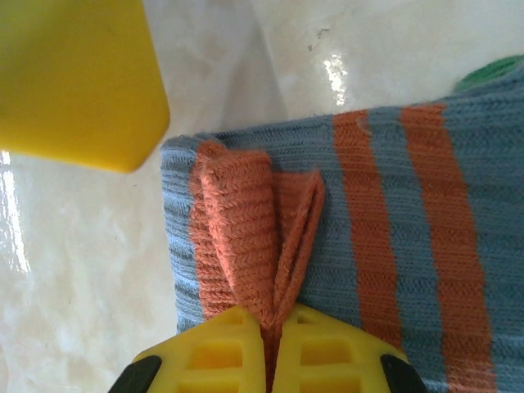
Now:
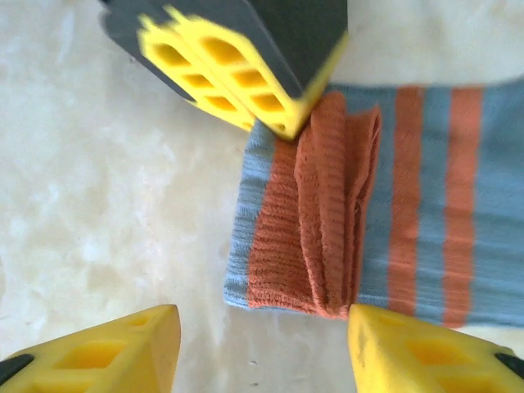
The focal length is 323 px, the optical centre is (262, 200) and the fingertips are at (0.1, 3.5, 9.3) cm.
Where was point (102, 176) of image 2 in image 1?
[66, 261]
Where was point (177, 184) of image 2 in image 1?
[131, 269]
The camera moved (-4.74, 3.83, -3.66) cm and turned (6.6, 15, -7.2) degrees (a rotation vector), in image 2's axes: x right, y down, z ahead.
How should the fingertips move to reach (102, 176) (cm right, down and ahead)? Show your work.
In image 1: (66, 261)
Lens distortion: small
Without the rotation = (66, 261) rotated by (-6.6, -15, 7.2) degrees = (-96, 282)
Disparity in x = -96 - 102 = -198 px
Pixels from centre = -96 - 262 = -358 px
Depth = (focal length × move right - pixels from centre × move ahead) / disparity = (323 × (-4.74) - (-358) × (-3.66)) / (-198) = (-1531.02 - 1310.28) / (-198) = -2841.3 / (-198) = 14.4 cm
Right of the camera = (x - centre x) × depth / focal length = (102 - 262) × 14.4 / 323 = -7.1 cm
Down from the camera = (y - centre y) × depth / focal length = (176 - 200) × 14.4 / 323 = -1.1 cm
From the fingertips = (right, down, depth) - fingertips = (-7.1, -1.1, 14.4) - (0.1, 3.5, 9.3) = (-7.2, -4.6, 5.1) cm
Between the fingers? no
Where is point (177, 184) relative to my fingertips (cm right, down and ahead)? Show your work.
In image 1: (131, 269)
Lens distortion: small
Without the rotation = (131, 269) rotated by (-6.6, -15, 7.2) degrees = (-1, 298)
Disparity in x = -1 - 177 = -178 px
Pixels from centre = -1 - 262 = -263 px
Depth = (focal length × move right - pixels from centre × move ahead) / disparity = (323 × (-4.74) - (-263) × (-3.66)) / (-178) = (-1531.02 - 962.58) / (-178) = -2493.6 / (-178) = 14.0 cm
Right of the camera = (x - centre x) × depth / focal length = (177 - 262) × 14.0 / 323 = -3.7 cm
Down from the camera = (y - centre y) × depth / focal length = (184 - 200) × 14.0 / 323 = -0.7 cm
From the fingertips = (right, down, depth) - fingertips = (-3.7, -0.7, 14.0) - (0.1, 3.5, 9.3) = (-3.8, -4.2, 4.7) cm
Between the fingers? no
